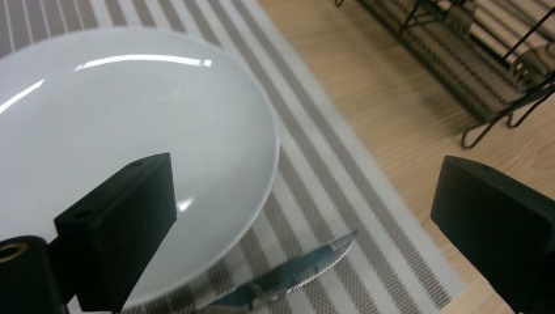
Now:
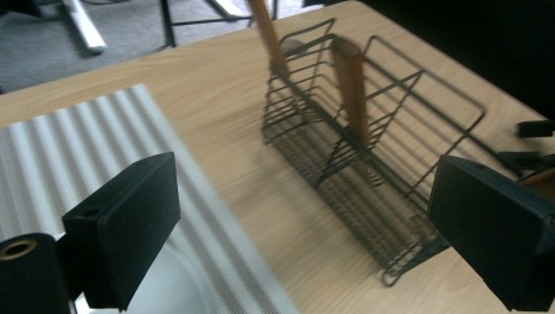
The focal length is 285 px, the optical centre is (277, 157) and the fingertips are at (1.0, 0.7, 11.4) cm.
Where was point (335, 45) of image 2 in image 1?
out of view
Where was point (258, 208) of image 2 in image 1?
[327, 57]
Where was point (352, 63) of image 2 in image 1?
out of view
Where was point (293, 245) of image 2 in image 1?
[363, 94]
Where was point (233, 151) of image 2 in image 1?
[302, 5]
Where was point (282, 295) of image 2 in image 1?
[349, 132]
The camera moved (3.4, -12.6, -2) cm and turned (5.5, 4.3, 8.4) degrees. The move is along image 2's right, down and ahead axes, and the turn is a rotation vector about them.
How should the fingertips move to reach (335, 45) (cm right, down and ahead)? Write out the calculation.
Match in image 1: out of view, so can't triangulate
Estimated depth ≈ 13.6 cm
Right of the camera = (x − centre x) × depth ÷ focal length = (335 − 277) × 13.6 ÷ 285 = 2.8 cm
Down from the camera = (y − centre y) × depth ÷ focal length = (45 − 157) × 13.6 ÷ 285 = -5.3 cm
Offset = (right, down, depth) − fingertips = (2.8, -5.3, 13.6) − (1.0, 0.7, 11.4) = (1.8, -6.0, 2.2) cm
Between the fingers? no
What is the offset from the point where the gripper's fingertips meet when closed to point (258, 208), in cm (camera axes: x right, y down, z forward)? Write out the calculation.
Match in image 1: (327, 57)
Lens distortion: small
Corrected for the turn = (327, 57) rotated by (-5.5, -4.3, -8.4) degrees = (292, 83)
Parallax in y = 83 − 208 = -125 px
Pixels from centre = 83 − 157 = -74 px
Depth = (focal length × move down − pixels from centre × move ahead) ÷ parallax = (285 × (-12.6) − (-74) × (-2)) ÷ (-125) = (-3591 − 148) ÷ (-125) = -3739 ÷ (-125) = 29.9 cm
Right of the camera = (x − centre x) × depth ÷ focal length = (258 − 277) × 29.9 ÷ 285 = -2.0 cm
Down from the camera = (y − centre y) × depth ÷ focal length = (208 − 157) × 29.9 ÷ 285 = 5.4 cm
Offset = (right, down, depth) − fingertips = (-2.0, 5.4, 29.9) − (1.0, 0.7, 11.4) = (-3.0, 4.7, 18.5) cm
Between the fingers? no
